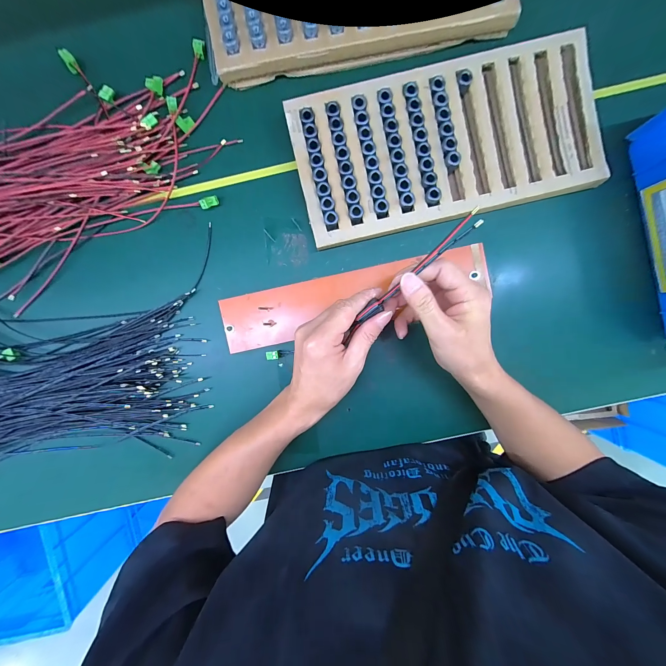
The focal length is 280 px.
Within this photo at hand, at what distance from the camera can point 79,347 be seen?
14.89 inches

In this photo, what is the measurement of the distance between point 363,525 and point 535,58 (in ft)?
1.79

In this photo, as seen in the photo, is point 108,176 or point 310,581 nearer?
point 310,581

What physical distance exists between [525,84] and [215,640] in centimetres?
62.0

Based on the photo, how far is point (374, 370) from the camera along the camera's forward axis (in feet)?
1.25

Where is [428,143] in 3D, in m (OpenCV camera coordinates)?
(0.114, -0.226, 0.334)

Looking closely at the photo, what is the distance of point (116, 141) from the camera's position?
0.35 meters

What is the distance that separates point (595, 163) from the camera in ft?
1.12

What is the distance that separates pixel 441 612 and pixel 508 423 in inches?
7.92

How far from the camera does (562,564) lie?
203 mm

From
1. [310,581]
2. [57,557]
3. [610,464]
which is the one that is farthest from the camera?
[57,557]

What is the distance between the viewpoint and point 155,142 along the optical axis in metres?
0.35

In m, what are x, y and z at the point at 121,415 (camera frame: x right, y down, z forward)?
(-0.281, 0.110, 0.372)

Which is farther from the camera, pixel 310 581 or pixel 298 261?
pixel 298 261

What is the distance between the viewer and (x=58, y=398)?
0.35 m

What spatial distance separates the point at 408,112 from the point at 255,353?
0.35m

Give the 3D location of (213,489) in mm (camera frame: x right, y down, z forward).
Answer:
(-133, 174, 311)

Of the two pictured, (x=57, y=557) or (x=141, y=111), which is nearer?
(x=141, y=111)

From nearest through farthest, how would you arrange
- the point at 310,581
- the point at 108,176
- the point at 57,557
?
the point at 310,581 < the point at 108,176 < the point at 57,557

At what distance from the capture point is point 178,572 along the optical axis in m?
0.25

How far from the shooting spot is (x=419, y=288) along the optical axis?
265 millimetres

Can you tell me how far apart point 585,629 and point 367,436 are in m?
0.24

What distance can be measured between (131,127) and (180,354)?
0.29 meters
